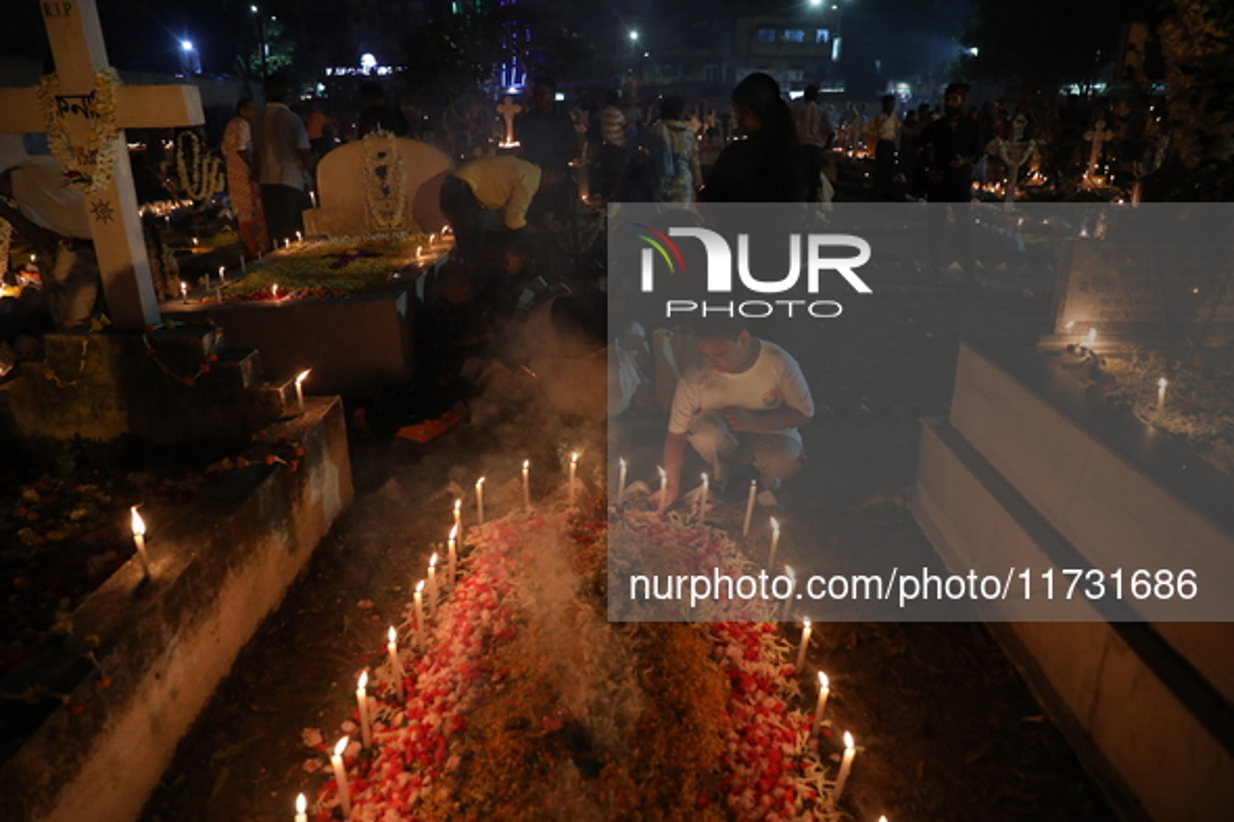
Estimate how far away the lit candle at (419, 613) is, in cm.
410.4
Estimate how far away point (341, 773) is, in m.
3.119
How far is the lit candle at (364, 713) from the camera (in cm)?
352.5
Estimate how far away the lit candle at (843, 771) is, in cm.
319.1
